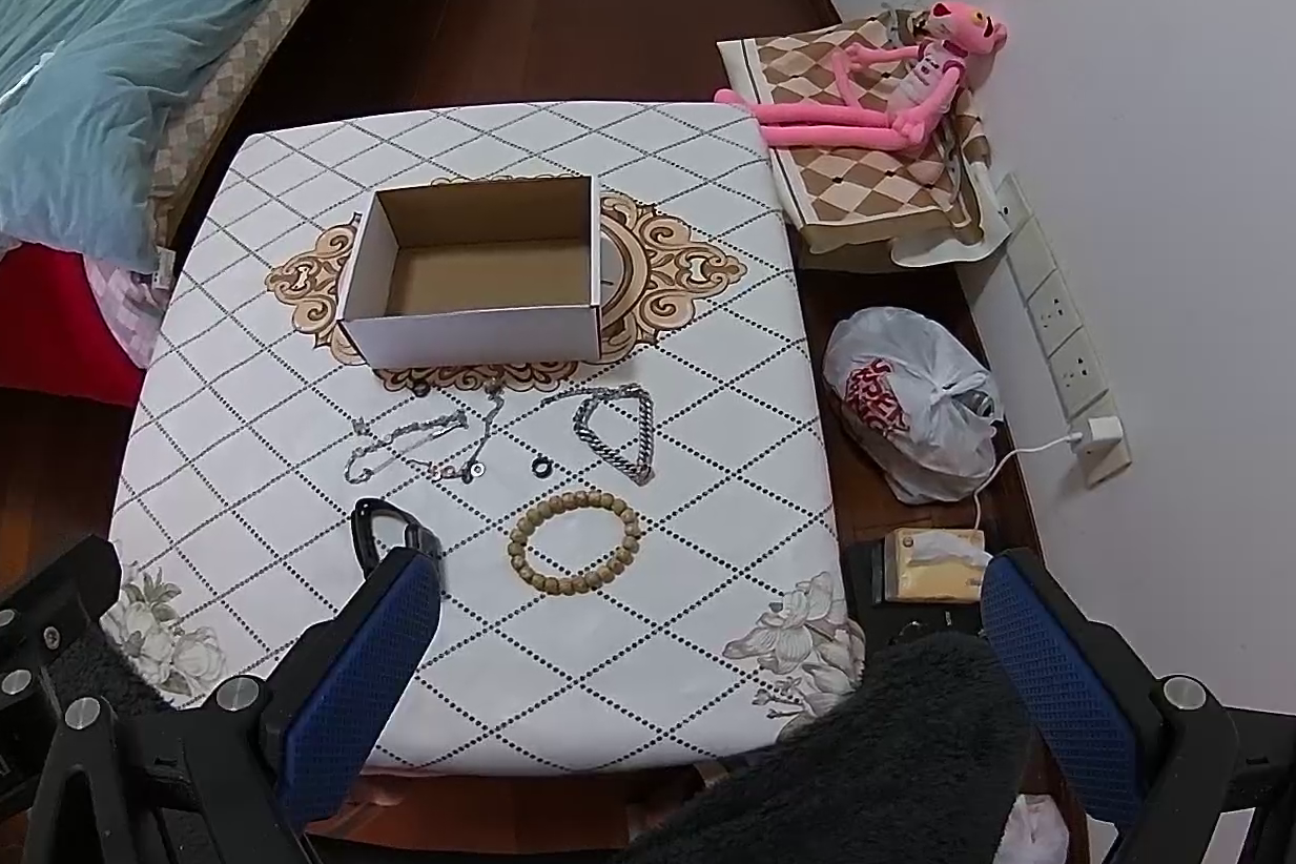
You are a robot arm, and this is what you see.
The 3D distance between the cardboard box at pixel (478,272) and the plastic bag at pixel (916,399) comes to 54.6 centimetres.
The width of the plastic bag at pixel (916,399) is 19.7 centimetres.
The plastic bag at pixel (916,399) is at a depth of 79.0 centimetres.
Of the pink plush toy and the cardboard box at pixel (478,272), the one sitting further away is the pink plush toy.
